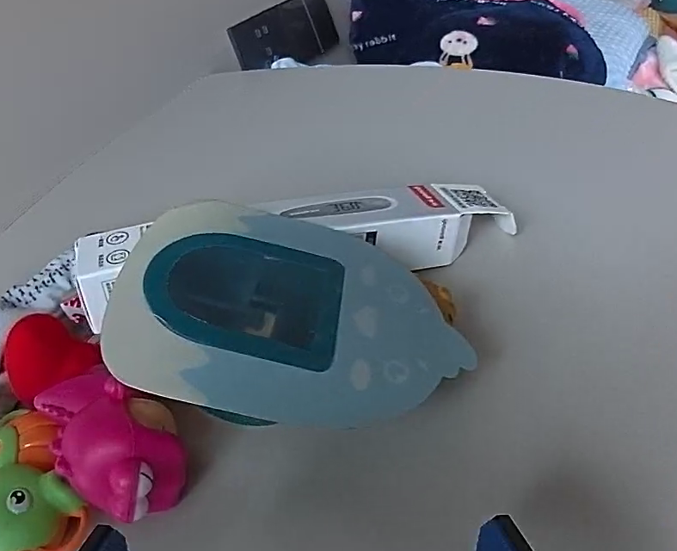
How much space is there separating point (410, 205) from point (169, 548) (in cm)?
15.0

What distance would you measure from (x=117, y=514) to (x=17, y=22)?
0.42m

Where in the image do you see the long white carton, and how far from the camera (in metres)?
(388, 217), 0.194 metres

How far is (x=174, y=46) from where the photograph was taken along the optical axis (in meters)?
0.49

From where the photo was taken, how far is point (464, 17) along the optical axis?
541 millimetres

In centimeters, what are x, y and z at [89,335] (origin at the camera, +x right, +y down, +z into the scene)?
(-10.6, 2.2, 20.8)

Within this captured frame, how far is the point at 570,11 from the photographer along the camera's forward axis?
21.74 inches

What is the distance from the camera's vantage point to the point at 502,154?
27.4 cm

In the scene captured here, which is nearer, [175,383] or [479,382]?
[175,383]

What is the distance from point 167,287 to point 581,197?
7.55 inches

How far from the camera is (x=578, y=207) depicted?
9.02 inches

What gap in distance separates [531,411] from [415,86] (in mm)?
281

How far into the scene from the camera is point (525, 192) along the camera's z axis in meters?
0.24

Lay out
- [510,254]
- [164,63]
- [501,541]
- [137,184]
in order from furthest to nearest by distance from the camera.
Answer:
[164,63] > [137,184] > [510,254] > [501,541]

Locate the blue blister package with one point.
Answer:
[275,320]

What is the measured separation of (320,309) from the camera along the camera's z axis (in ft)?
0.51

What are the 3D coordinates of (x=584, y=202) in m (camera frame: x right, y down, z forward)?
(0.115, -0.039, 0.231)

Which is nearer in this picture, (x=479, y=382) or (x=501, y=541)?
(x=501, y=541)

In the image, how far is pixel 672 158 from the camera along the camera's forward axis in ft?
0.81
